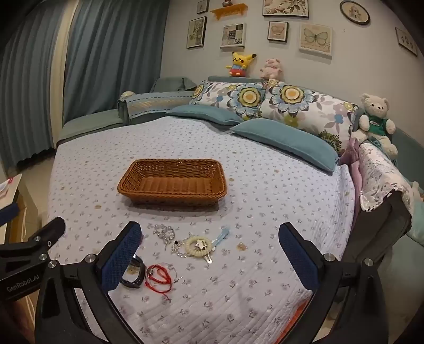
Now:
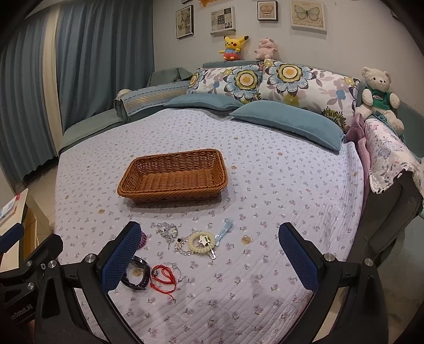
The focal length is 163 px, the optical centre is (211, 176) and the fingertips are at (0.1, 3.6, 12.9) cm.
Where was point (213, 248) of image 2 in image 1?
[210, 253]
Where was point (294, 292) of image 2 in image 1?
[287, 298]
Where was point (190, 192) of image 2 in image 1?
[190, 197]
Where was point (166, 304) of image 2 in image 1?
[160, 304]
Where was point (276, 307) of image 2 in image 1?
[269, 311]
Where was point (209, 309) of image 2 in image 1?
[204, 311]
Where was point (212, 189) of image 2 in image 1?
[211, 197]
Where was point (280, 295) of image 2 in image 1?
[273, 300]
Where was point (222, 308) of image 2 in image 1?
[217, 310]
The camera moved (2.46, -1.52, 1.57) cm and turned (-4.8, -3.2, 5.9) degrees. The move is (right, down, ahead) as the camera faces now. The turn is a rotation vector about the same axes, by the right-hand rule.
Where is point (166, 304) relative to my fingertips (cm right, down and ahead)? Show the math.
Same point in image 1: (160, 304)
Lens distortion: too large to triangulate
Estimated depth ≈ 20.0 cm
Right of the camera ≈ -7.4 cm
Down from the camera ≈ 21.4 cm
From the fingertips = (right, down, depth) − fingertips = (-7.4, 21.4, 20.0) − (0.1, 3.6, 12.9) = (-7.5, 17.8, 7.1) cm
Would the fingertips close on that exact spot? no
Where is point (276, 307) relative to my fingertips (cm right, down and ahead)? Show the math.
Same point in image 1: (269, 311)
Lens distortion: large, but it has little effect on this depth
Corrected for the turn = (269, 311) rotated by (4.8, 3.2, -5.9) degrees = (288, 285)
Disparity in y = 285 − 307 = -22 px
Pixels from centre = 285 − 176 = 109 px
Depth = (focal length × move down − pixels from centre × move ahead) / disparity = (163 × (-1.52) − 109 × 1.57) / (-22) = (-247.76 − 171.13) / (-22) = -418.89 / (-22) = 19.0 cm
Right of the camera ≈ 10.9 cm
Down from the camera ≈ 22.0 cm
From the fingertips = (right, down, depth) − fingertips = (10.9, 22.0, 19.0) − (0.1, 3.6, 12.9) = (10.8, 18.4, 6.1) cm
Would the fingertips close on that exact spot? no
